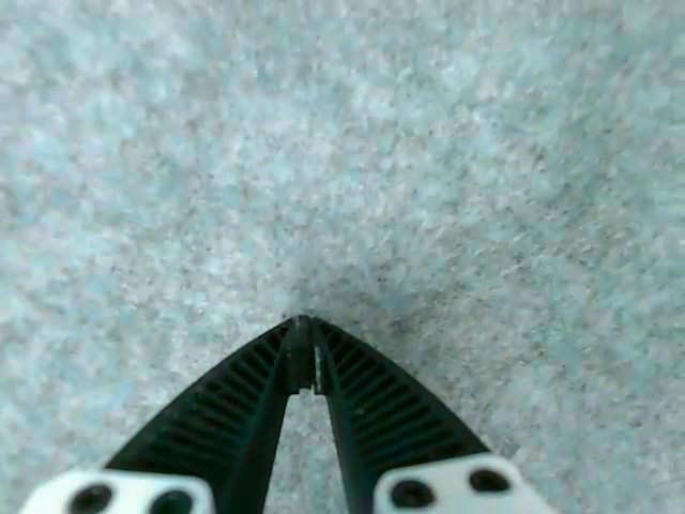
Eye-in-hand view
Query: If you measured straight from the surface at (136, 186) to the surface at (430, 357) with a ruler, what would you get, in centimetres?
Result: It's about 8.0 cm.
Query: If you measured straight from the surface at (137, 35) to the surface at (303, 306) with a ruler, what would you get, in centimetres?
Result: It's about 6.7 cm.
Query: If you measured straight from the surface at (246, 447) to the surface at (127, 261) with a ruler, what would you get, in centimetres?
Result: It's about 5.1 cm.
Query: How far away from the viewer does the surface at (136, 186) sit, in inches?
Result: Close to 4.1 in.
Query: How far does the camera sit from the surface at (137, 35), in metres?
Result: That's 0.095 m.
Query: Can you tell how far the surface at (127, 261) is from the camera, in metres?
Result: About 0.110 m.
